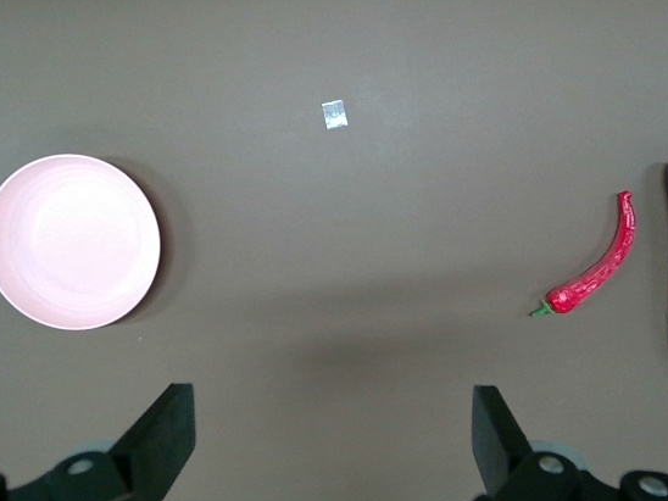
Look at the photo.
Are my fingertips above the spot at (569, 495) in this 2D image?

Yes.

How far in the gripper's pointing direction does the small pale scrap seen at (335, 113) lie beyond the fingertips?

Looks like 15.3 in.

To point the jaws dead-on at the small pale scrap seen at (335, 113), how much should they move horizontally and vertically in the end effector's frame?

It's 0.9 in to the left and 5.8 in up in the gripper's frame.

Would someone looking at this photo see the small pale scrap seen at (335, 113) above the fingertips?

Yes.

